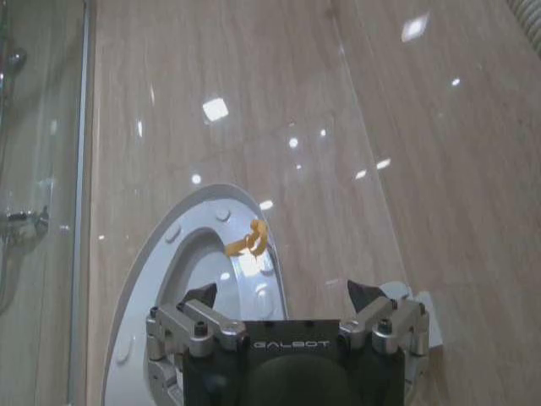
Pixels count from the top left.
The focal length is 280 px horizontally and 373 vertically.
Prompt: which one is more distant the lid near [143, 279] or the point at [56, 234]
(A) the lid near [143, 279]
(B) the point at [56, 234]
Response: B

Prompt: Length of the straight line joining the lid near [143, 279] and the point at [56, 234]?
(A) 97 cm
(B) 66 cm
(C) 45 cm
(D) 31 cm
Response: B

Prompt: How far from the camera would you say the point at [332, 162] is?
(A) 23 cm
(B) 91 cm
(C) 181 cm
(D) 46 cm
Response: B

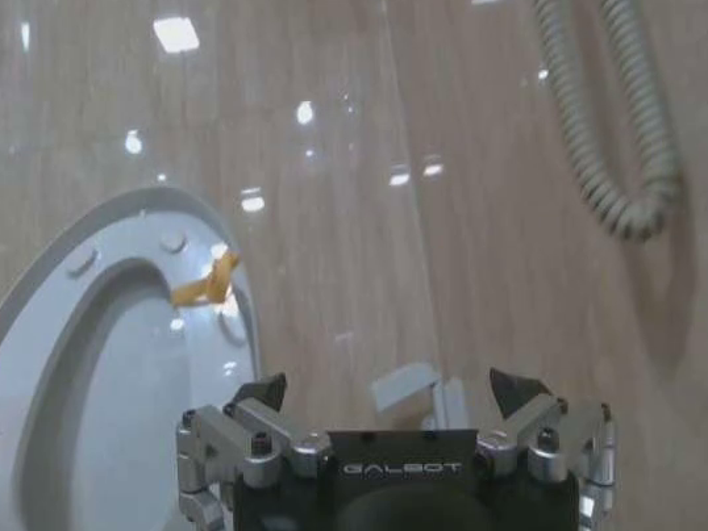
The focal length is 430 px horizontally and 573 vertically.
Prompt: which one is more distant the point at [442, 258] or the point at [399, 210]
(A) the point at [399, 210]
(B) the point at [442, 258]
Response: A

Prompt: Length of the straight line joining the lid near [28, 314] and the point at [466, 306]?
(A) 62 cm
(B) 38 cm
Response: A

Prompt: How far from the camera would you say the lid near [28, 314] is?
(A) 61 cm
(B) 37 cm
Response: A

